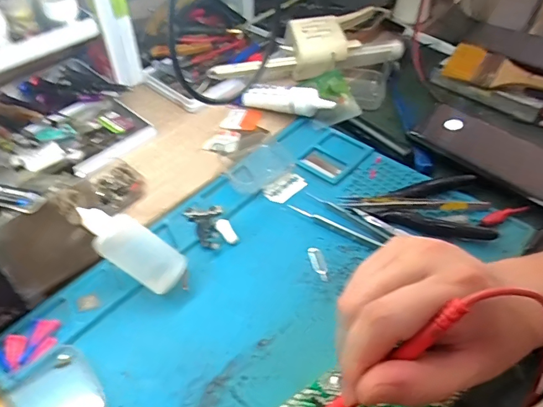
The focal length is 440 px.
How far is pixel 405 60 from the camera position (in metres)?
0.538

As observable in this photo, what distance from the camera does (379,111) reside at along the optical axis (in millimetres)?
498

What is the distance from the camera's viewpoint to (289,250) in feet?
1.201

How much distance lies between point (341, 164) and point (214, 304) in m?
0.197

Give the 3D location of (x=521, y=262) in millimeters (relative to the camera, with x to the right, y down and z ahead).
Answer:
(150, 36, 276)

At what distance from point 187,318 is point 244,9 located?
0.474 m

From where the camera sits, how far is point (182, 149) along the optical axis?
0.460 m

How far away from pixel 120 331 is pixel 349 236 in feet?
0.650

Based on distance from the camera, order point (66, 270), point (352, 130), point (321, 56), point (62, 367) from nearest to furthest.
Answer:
point (62, 367)
point (66, 270)
point (352, 130)
point (321, 56)

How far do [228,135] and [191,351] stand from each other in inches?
9.71

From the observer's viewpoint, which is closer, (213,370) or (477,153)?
(213,370)

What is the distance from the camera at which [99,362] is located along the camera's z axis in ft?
0.965

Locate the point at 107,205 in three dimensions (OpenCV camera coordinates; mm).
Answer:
(-152, 2, 392)

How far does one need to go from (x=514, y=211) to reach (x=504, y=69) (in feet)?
0.600

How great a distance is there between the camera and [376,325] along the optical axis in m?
0.200

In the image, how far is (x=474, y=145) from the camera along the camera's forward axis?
1.422ft

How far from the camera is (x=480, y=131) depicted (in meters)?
0.448

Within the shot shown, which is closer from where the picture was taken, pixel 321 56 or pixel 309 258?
pixel 309 258

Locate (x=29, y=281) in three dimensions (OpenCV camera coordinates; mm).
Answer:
(-180, 58, 309)

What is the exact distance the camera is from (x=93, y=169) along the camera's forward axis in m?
0.432

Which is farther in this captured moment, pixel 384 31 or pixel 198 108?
pixel 384 31

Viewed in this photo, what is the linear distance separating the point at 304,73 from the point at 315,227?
0.234 m

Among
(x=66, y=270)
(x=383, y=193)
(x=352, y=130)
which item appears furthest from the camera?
(x=352, y=130)
